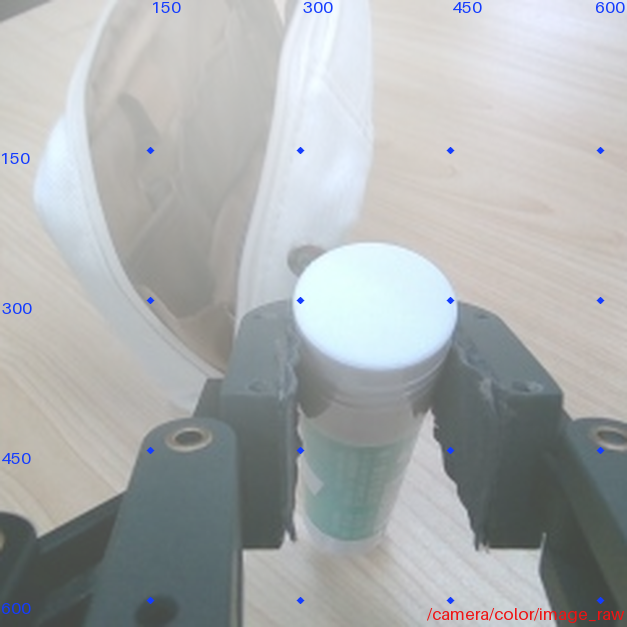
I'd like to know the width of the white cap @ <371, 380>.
about 2.4 cm
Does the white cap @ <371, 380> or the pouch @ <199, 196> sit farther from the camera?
the pouch
